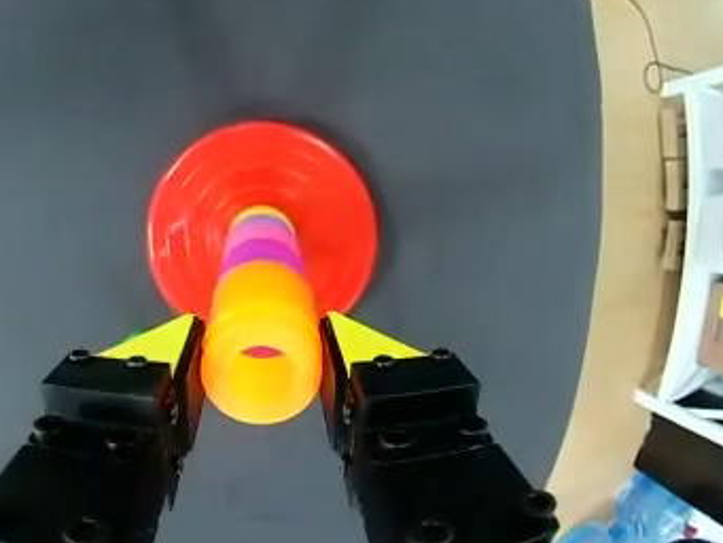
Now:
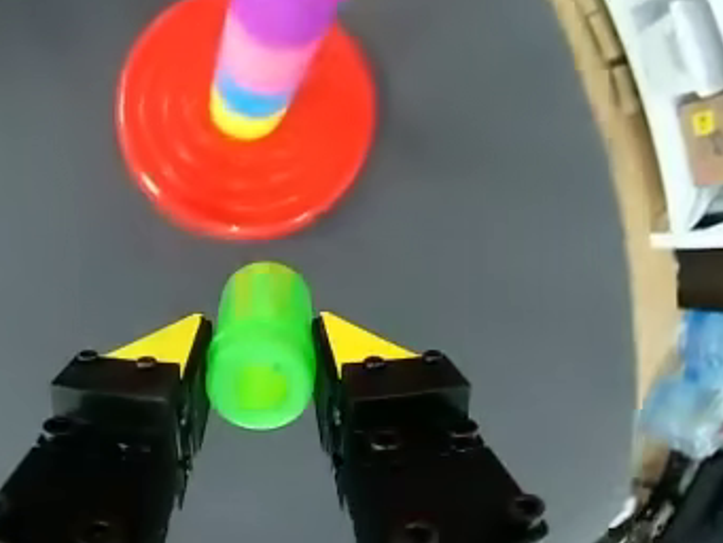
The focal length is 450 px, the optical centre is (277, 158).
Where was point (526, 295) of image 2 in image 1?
hidden
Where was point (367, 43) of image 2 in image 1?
[398, 210]
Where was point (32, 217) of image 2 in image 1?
[57, 253]
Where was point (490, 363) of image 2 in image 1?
hidden
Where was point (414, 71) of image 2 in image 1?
[430, 249]
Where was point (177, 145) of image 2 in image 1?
[190, 255]
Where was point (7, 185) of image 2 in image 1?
[43, 218]
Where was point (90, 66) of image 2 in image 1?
[141, 145]
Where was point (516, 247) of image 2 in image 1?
hidden
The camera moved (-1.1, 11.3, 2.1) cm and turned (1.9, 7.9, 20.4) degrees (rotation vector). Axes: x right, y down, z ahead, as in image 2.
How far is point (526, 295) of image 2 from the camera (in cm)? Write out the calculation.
Same point in image 1: hidden, so can't triangulate
Estimated depth ≈ 32.2 cm
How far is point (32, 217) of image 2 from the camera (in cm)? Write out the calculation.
Same point in image 1: (57, 253)
Lens distortion: too large to triangulate
Estimated depth ≈ 28.1 cm
